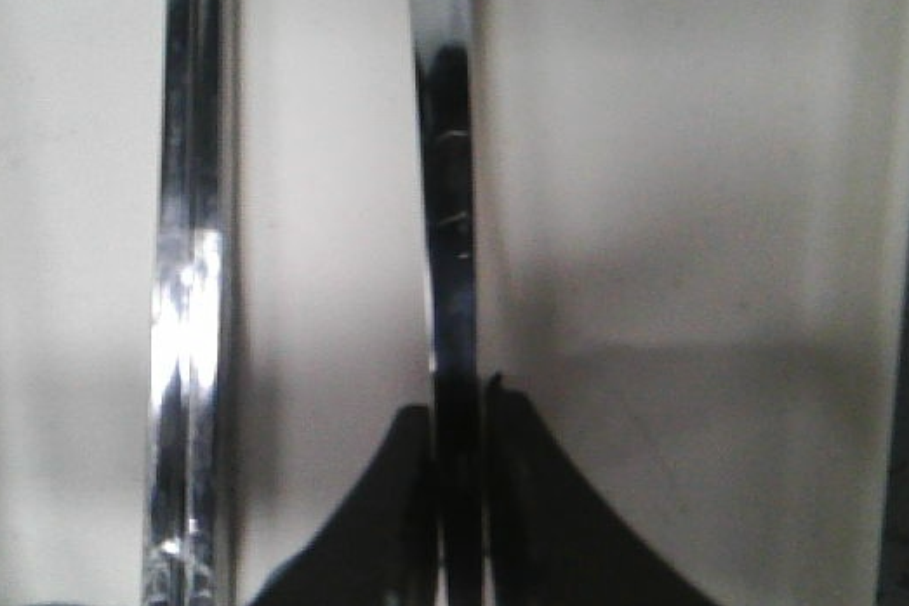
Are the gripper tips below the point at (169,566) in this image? no
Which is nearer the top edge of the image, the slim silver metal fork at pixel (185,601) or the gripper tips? the gripper tips
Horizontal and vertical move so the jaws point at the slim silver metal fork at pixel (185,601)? left: 1.7 inches, down: 1.1 inches
